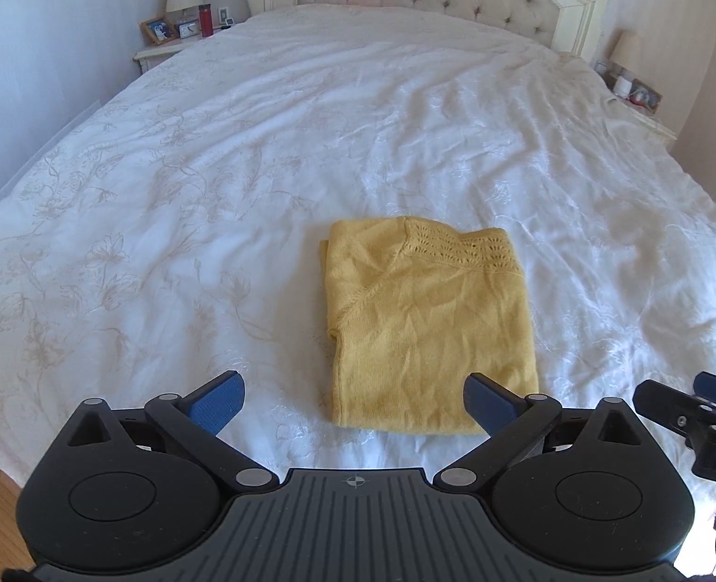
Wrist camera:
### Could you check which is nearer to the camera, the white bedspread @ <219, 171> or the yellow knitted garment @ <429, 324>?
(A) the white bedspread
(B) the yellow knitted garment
(B) the yellow knitted garment

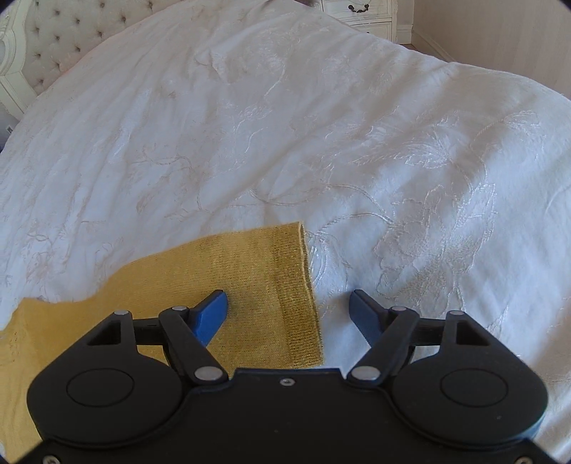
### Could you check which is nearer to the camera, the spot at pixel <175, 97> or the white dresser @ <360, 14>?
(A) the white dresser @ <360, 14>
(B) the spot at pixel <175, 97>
(B) the spot at pixel <175, 97>

